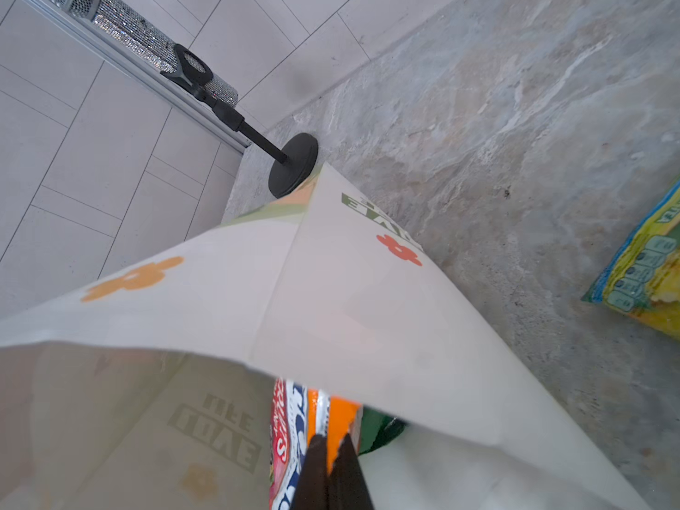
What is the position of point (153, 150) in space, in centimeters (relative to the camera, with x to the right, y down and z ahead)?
(-40.8, -21.1, 67.4)

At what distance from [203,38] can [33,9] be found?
30.0cm

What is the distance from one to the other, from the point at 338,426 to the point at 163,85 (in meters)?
0.794

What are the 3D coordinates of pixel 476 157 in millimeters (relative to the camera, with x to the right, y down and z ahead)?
(132, -87, 307)

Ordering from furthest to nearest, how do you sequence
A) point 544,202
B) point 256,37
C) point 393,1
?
point 256,37, point 393,1, point 544,202

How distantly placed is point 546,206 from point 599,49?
0.134 metres

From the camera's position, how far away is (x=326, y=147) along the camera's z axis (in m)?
0.517

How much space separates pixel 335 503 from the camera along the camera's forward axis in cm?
6.6

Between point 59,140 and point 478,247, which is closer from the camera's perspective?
point 478,247

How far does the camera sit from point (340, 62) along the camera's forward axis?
20.79 inches

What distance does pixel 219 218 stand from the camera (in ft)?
2.539

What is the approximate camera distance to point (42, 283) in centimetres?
53.6

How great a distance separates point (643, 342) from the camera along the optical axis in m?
0.180

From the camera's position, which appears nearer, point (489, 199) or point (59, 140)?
point (489, 199)

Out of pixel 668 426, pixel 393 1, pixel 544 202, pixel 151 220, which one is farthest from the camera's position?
pixel 151 220

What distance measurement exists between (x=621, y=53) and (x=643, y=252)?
16.7 centimetres

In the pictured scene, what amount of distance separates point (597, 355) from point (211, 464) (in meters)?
0.268

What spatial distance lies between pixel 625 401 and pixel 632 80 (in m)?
0.213

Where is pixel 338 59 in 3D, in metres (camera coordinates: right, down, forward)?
(-0.003, -0.299, 0.524)

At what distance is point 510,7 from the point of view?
0.350 m

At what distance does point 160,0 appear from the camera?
1.694ft

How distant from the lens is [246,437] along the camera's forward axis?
25.0 cm
